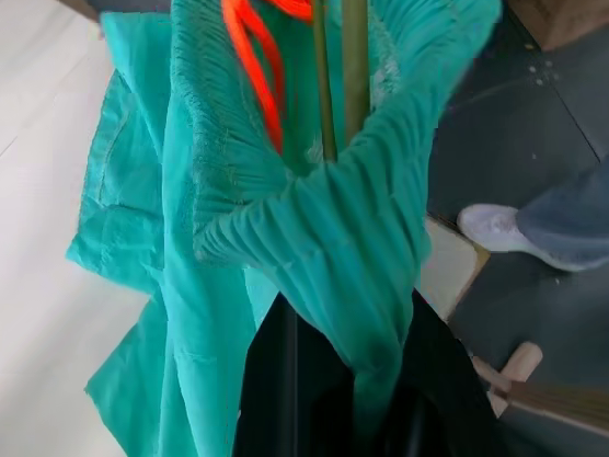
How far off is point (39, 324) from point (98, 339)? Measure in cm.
5.1 cm
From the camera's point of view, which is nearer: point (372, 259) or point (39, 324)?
point (372, 259)
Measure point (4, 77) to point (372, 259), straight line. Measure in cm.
46.4 cm
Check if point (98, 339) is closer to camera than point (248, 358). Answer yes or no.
no
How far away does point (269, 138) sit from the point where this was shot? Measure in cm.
10.7 cm
